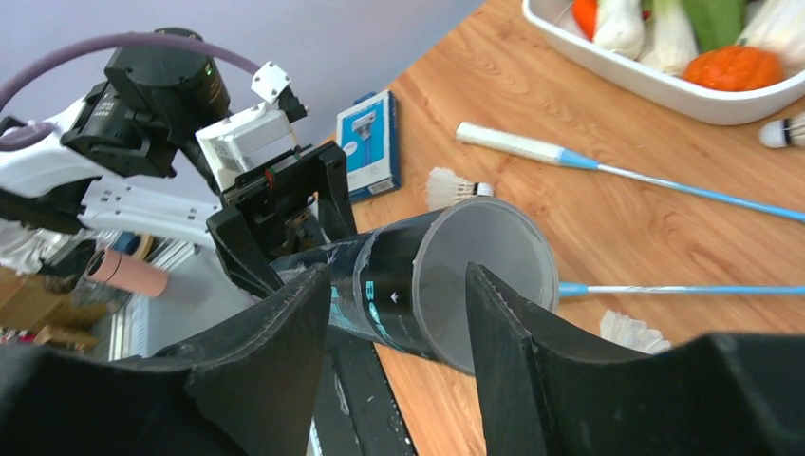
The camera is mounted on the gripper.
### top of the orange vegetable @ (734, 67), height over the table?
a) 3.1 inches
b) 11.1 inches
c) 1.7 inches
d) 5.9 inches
a

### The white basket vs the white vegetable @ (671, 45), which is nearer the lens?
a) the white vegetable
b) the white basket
a

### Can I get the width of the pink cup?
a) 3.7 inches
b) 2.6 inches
b

